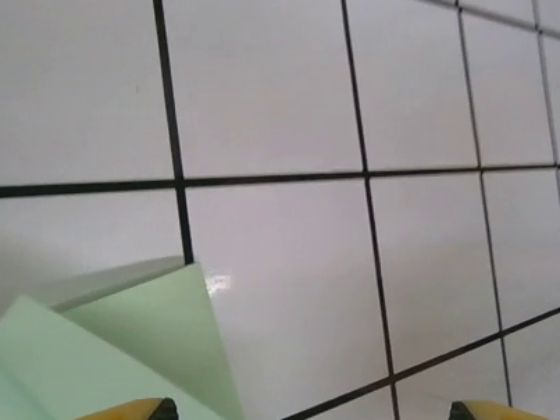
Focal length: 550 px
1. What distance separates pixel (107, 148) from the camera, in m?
The depth is 0.19 m.
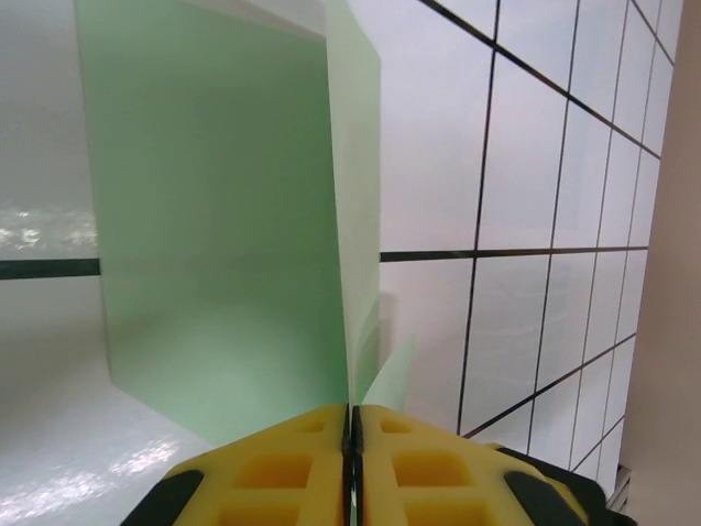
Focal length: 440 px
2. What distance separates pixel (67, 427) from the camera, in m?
The depth is 0.10 m.
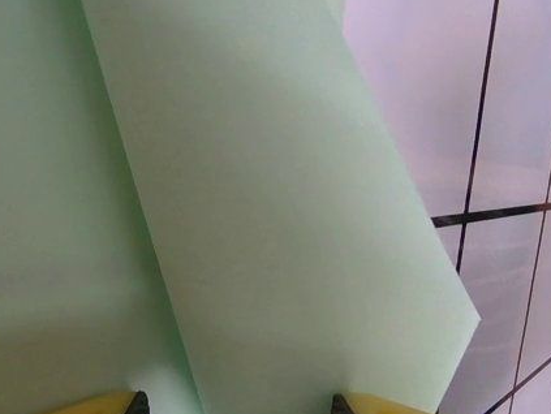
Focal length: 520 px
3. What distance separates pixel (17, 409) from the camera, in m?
The depth is 0.08 m.
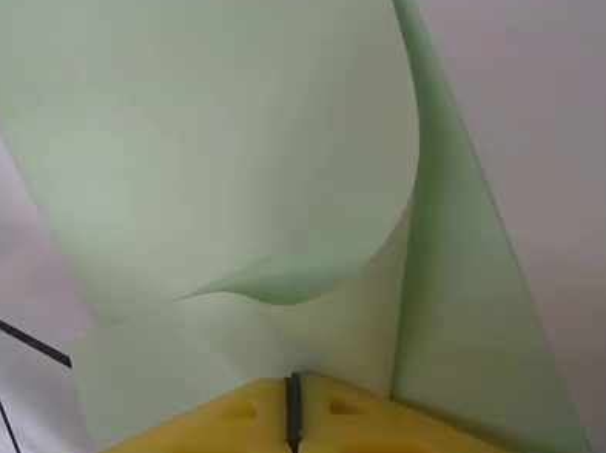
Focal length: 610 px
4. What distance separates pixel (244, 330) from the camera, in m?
The depth is 0.10 m.
